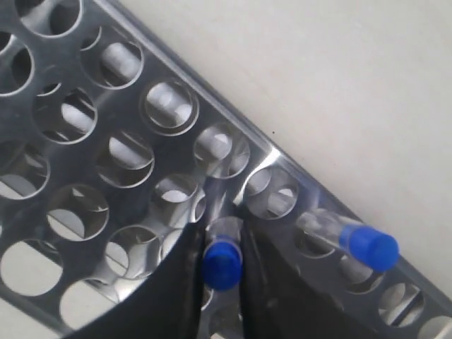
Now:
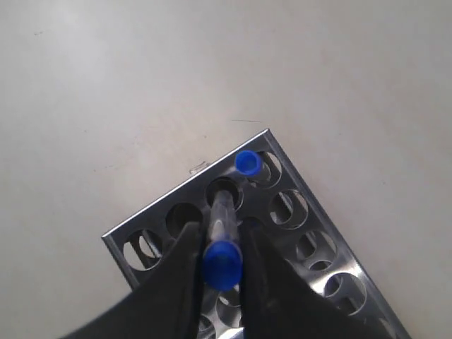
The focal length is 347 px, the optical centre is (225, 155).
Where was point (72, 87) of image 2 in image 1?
out of view
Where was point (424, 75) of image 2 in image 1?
out of view
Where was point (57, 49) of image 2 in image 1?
out of view
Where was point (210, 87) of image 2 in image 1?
out of view
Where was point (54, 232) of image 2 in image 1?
out of view
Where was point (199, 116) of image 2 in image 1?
out of view
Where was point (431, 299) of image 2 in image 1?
[323, 104]
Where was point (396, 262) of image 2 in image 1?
[277, 73]
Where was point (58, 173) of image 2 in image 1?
out of view
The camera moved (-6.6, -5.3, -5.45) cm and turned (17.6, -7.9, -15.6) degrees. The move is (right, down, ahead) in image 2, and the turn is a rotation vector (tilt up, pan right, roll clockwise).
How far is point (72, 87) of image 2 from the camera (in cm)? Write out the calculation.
Match in image 1: out of view, so can't triangulate
Estimated depth ~ 29.1 cm
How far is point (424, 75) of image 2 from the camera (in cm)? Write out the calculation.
Match in image 1: out of view, so can't triangulate
Estimated depth ~ 29.7 cm
